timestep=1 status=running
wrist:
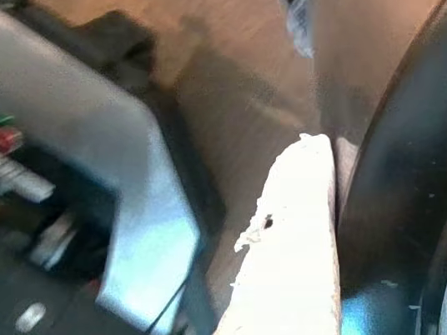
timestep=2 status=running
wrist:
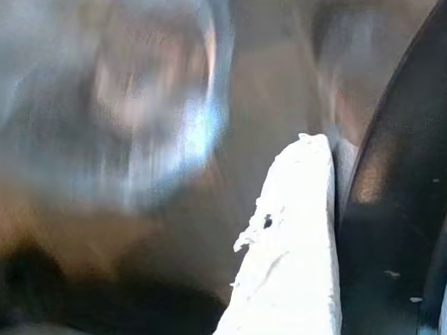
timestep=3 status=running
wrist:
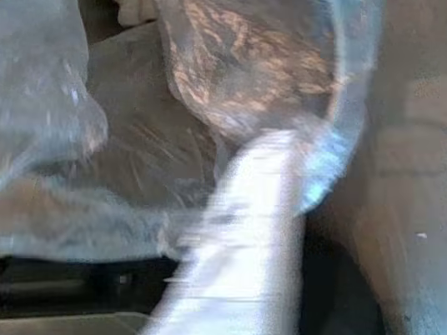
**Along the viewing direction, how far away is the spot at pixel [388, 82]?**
54.1 centimeters

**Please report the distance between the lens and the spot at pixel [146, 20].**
54.4 centimeters

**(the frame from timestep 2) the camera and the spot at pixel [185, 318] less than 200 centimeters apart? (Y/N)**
Y

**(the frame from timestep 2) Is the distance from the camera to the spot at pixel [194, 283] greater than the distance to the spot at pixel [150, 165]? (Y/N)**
Y

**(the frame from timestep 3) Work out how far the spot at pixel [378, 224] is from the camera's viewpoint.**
68.5 centimeters

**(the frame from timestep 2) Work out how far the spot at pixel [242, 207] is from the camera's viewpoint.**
76.0 centimeters

